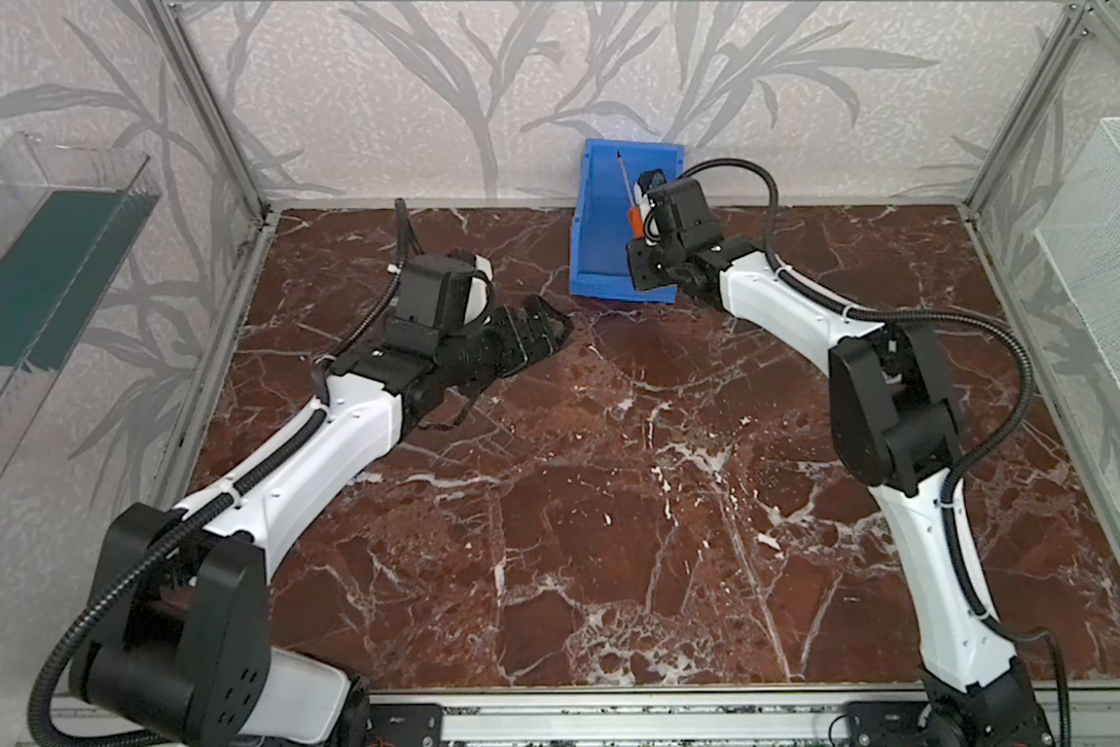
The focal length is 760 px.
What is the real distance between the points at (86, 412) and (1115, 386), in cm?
113.7
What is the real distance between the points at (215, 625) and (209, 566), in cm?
3.2
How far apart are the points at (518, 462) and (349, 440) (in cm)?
43.0
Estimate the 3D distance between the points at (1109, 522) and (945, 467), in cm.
49.9
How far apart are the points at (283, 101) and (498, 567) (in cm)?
72.8
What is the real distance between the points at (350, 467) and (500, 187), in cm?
75.4
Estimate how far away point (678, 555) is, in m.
0.880
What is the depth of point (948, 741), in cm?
66.6
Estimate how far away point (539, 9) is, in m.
1.014
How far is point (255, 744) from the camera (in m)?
0.745
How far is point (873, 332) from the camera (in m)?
0.644
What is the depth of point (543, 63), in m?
1.082
